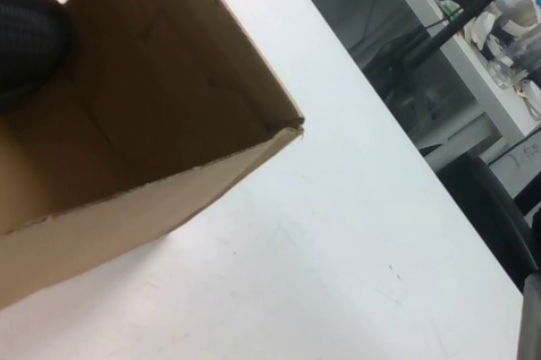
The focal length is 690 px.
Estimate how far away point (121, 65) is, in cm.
42.5
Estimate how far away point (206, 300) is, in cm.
43.7
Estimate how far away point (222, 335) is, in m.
0.43
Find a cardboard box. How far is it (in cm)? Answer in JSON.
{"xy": [165, 108], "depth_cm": 41.9}
